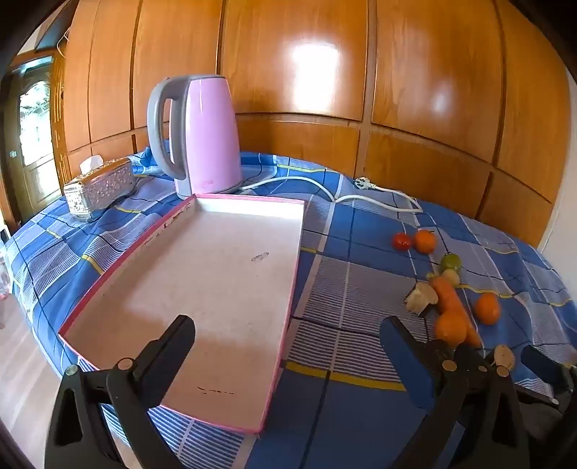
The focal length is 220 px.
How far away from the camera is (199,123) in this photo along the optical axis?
0.31 meters

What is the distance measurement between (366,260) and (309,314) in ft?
0.41

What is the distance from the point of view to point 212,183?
1.236ft

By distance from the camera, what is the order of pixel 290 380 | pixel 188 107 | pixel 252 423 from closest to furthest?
pixel 252 423, pixel 290 380, pixel 188 107

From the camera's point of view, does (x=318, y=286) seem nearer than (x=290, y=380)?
No

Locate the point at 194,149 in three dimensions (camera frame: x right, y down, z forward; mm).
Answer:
(-160, -177, 332)

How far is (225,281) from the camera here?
219 millimetres

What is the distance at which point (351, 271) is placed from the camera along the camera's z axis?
25.2 cm

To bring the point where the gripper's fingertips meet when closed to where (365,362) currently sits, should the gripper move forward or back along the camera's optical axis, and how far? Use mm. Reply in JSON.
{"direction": "forward", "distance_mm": 24}

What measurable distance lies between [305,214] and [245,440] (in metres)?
0.32

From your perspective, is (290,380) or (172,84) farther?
(172,84)

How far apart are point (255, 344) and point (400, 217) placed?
0.36 meters

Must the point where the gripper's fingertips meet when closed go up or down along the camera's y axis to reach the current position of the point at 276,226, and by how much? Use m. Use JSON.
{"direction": "up", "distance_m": 0.070}

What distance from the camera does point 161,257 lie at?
24.3 cm

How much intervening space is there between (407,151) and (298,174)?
28.0 centimetres

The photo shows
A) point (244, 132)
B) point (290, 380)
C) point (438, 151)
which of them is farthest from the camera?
point (244, 132)

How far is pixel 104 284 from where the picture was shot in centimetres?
16.8

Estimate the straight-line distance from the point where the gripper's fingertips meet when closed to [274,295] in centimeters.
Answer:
7.9

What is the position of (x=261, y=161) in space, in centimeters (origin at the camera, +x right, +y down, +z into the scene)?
(-6.4, -22.7, 52.6)

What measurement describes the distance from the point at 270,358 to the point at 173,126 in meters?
0.38

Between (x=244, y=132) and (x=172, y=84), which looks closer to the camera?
(x=172, y=84)

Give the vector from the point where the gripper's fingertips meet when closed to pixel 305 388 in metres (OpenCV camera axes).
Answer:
(0.013, 0.063, 0.005)

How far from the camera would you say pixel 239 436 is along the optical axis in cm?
10.3

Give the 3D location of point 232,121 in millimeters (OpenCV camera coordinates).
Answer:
(-102, -245, 358)

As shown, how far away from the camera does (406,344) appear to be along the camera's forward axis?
0.08 meters

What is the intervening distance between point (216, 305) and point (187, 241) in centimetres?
12.3

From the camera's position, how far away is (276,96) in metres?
0.45
